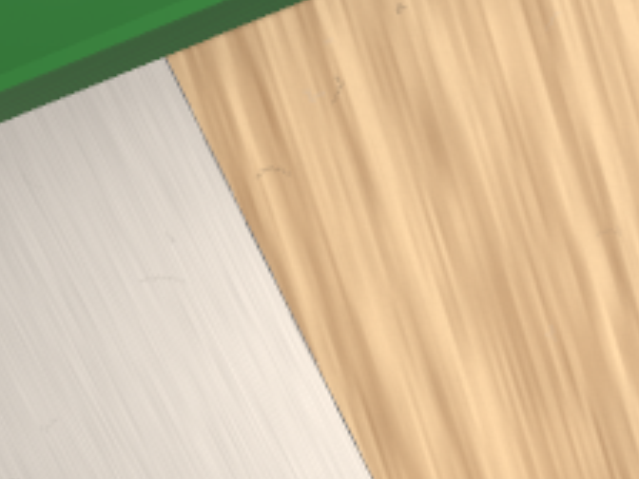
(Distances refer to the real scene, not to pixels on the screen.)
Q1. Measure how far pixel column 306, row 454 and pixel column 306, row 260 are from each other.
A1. about 36 mm

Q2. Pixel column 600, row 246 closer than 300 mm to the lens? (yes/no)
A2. yes

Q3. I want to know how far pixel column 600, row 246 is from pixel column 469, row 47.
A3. about 41 mm

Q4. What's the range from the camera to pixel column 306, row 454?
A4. about 165 mm

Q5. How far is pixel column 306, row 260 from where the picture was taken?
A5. about 166 mm

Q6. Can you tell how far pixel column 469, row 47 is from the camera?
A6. about 159 mm

